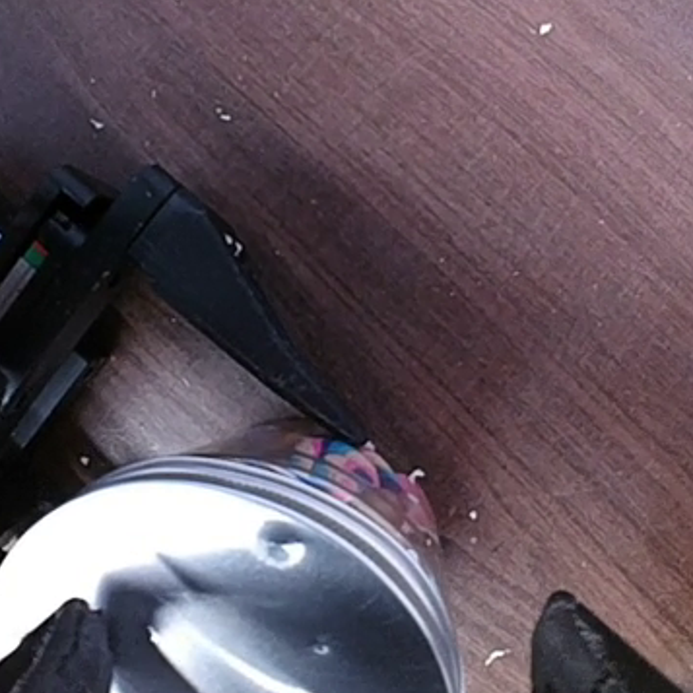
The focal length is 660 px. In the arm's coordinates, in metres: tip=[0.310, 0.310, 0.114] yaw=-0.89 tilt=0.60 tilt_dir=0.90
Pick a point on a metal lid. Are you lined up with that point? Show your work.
Metal lid: at (278, 631)
Spot straight below the gripper: (322, 624)
Gap right in the picture ≈ -0.007 m
Gap up in the picture ≈ -0.002 m
Picture right, in the arm's axes = (cos(yaw), sin(yaw)) = (cos(-0.89), sin(-0.89)) = (0.629, -0.777)
Picture up, in the arm's axes = (-sin(yaw), cos(yaw)) = (0.777, 0.629)
Move = gap right · picture right + gap up · picture up = -0.007 · (0.629, -0.777) + (-0.002) · (0.777, 0.629) = (-0.006, 0.004) m
Goal = tip + move = (0.310, 0.310) + (-0.006, 0.004) = (0.304, 0.314) m
Distance to move = √((-0.006)² + 0.004²) = 0.007 m
Lined up (within 0.02 m)? 0.007 < 0.02, so yes
